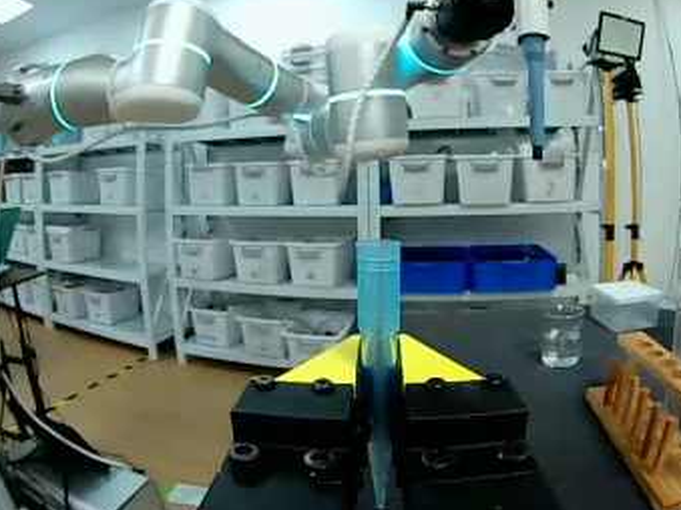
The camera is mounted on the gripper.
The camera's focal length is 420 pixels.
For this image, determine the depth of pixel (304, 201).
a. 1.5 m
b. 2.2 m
b

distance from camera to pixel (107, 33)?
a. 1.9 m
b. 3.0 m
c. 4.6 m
b

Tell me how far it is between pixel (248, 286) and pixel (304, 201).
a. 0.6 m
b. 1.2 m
a

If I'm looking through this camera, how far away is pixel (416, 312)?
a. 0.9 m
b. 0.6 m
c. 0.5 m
a

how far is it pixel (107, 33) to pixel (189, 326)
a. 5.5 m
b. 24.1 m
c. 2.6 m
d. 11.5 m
c

